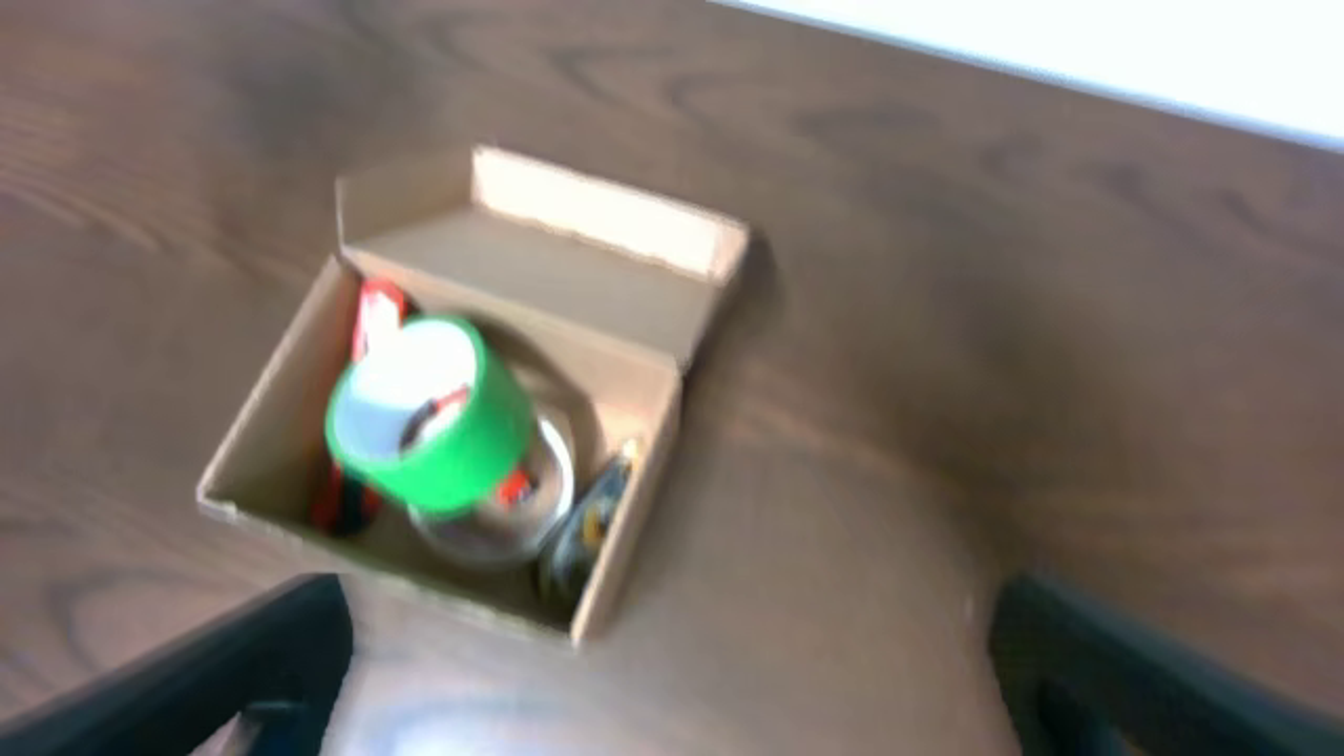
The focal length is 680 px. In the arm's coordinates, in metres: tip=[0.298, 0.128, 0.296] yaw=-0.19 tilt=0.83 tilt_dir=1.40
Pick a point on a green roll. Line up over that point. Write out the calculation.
Green roll: pixel (442, 471)
Where the gripper would land: (675, 655)
Gap right in the picture ≈ -0.107 m
Gap up in the picture ≈ 0.076 m
Picture right, in the arm's axes = (cos(yaw), sin(yaw)) = (cos(-0.19), sin(-0.19)) = (0.982, -0.189)
Picture up, in the arm's axes = (-sin(yaw), cos(yaw)) = (0.189, 0.982)
Move = gap right * picture right + gap up * picture up = -0.107 * (0.982, -0.189) + 0.076 * (0.189, 0.982) = (-0.091, 0.095) m
Target = tip + move = (0.298, 0.128) + (-0.091, 0.095) = (0.207, 0.223) m
Distance to move = sqrt((-0.091)^2 + 0.095^2) = 0.132 m
Already lined up (within 0.02 m)? 0.132 >= 0.02, so no
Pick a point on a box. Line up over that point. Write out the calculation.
Box: pixel (584, 265)
Where the gripper would land: (675, 655)
Gap right in the picture ≈ -0.055 m
Gap up in the picture ≈ 0.215 m
Picture right, in the arm's axes = (cos(yaw), sin(yaw)) = (cos(-0.19), sin(-0.19)) = (0.982, -0.189)
Picture up, in the arm's axes = (-sin(yaw), cos(yaw)) = (0.189, 0.982)
Move = gap right * picture right + gap up * picture up = -0.055 * (0.982, -0.189) + 0.215 * (0.189, 0.982) = (-0.013, 0.222) m
Target = tip + move = (0.298, 0.128) + (-0.013, 0.222) = (0.285, 0.350) m
Distance to move = sqrt((-0.013)^2 + 0.222^2) = 0.222 m
Already lined up (within 0.02 m)? 0.222 >= 0.02, so no
